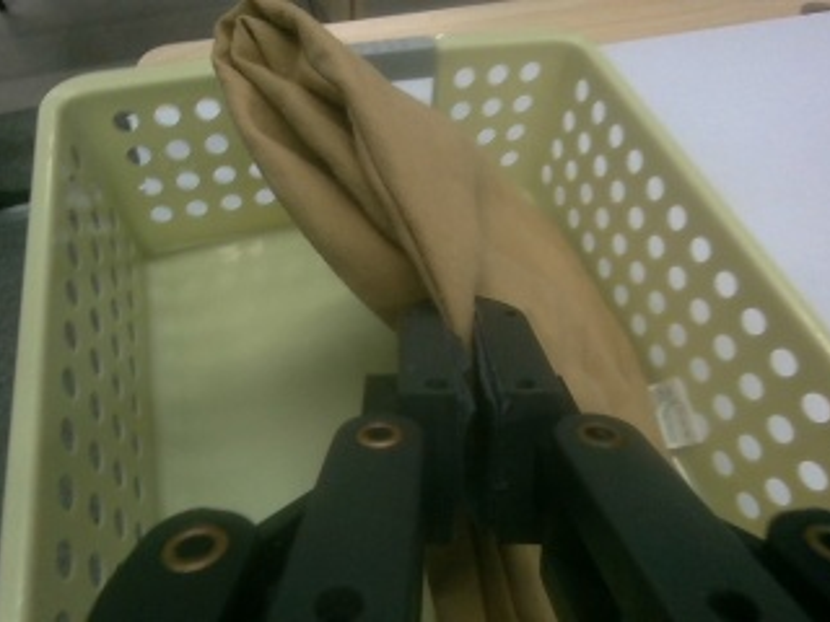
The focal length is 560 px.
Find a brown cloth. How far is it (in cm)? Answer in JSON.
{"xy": [424, 226], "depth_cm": 10.9}
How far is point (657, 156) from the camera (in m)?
0.202
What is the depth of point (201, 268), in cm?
25.2
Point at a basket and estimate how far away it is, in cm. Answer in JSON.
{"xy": [206, 345], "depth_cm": 23.2}
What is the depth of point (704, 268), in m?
0.190
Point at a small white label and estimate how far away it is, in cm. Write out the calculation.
Position in the image: (675, 415)
Endpoints: (664, 383), (687, 443)
Size in the image = sqrt((687 - 664)^2 + (443 - 383)^2) = 64 px
True size: about 2.3 cm
Distance from the camera = focal length * true size / size in the image = 560 * 2.3 / 64 = 20.1 cm
